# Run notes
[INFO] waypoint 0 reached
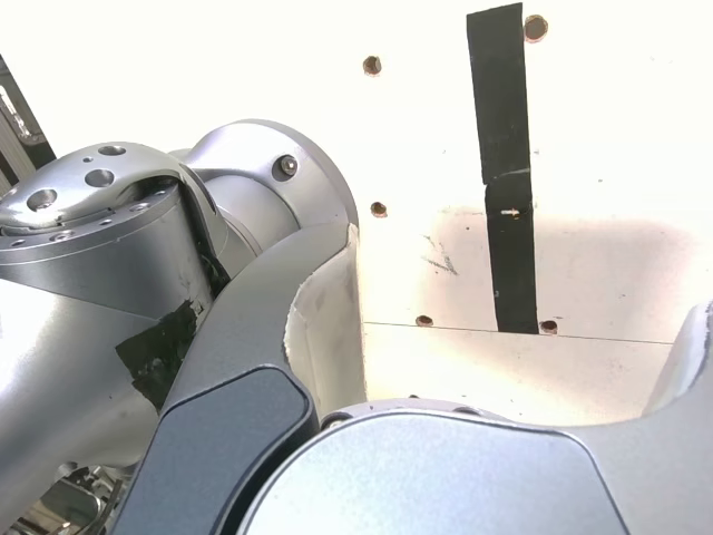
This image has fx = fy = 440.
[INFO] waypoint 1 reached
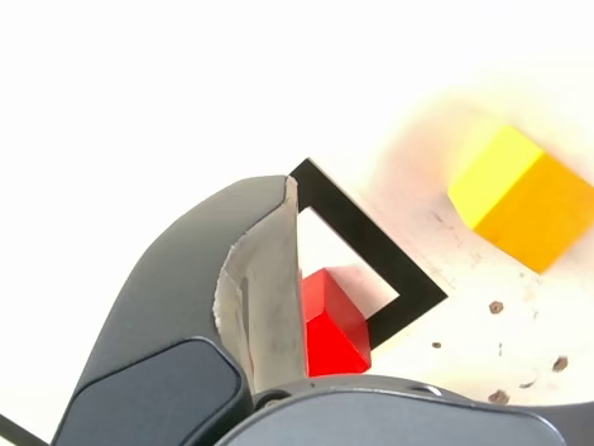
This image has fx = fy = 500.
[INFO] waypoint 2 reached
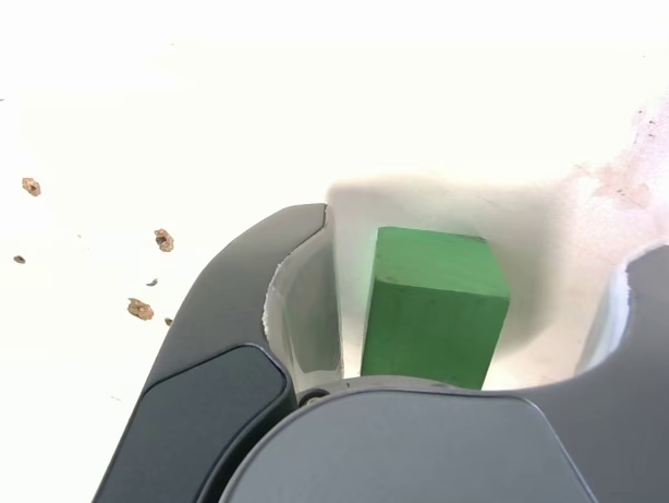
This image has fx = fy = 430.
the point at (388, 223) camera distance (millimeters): 158
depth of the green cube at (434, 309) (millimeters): 128
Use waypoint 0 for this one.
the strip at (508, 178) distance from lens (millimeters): 187
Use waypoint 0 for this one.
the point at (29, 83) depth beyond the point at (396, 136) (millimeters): 68
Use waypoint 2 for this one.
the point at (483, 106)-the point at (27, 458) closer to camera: point at (483, 106)
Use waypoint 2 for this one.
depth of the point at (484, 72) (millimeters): 132
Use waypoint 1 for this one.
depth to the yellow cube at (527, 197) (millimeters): 192
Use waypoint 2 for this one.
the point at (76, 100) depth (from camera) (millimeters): 150
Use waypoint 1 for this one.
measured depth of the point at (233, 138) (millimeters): 231
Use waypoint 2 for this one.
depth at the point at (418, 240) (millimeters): 150
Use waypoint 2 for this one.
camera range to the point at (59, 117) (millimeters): 153
